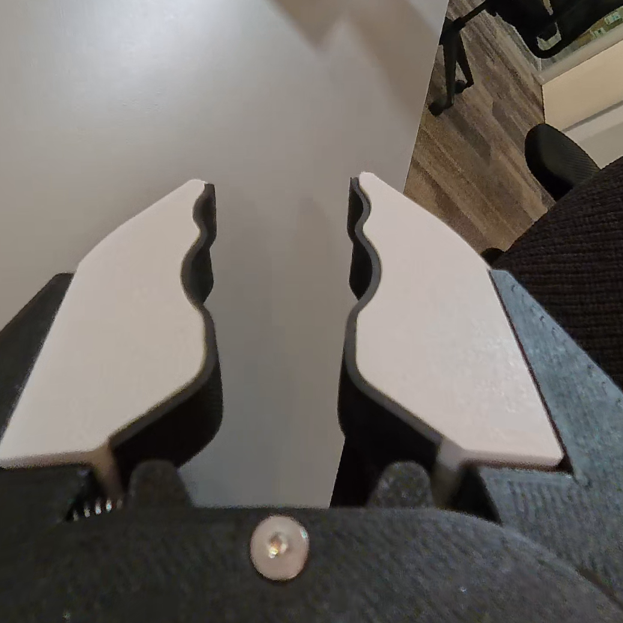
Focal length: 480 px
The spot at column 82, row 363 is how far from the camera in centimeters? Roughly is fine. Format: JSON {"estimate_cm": 8}
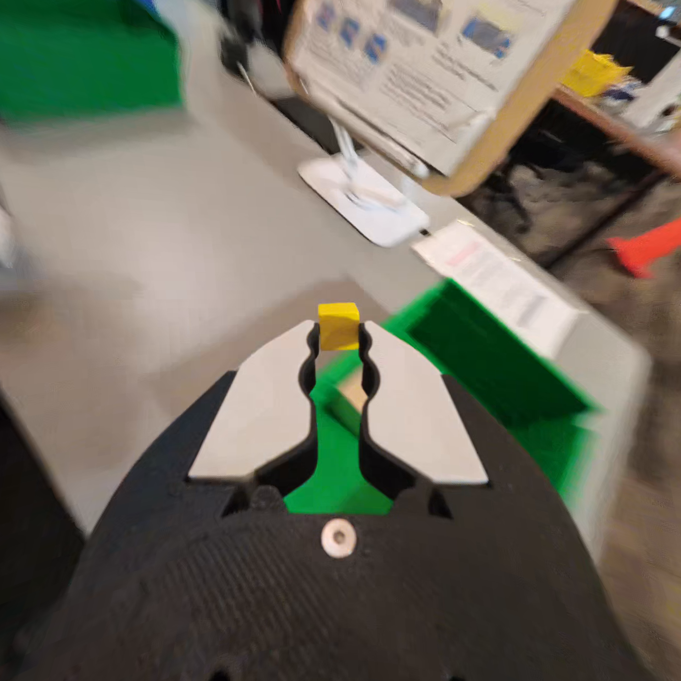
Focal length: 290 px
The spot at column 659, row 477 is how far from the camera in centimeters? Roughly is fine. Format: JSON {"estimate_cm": 132}
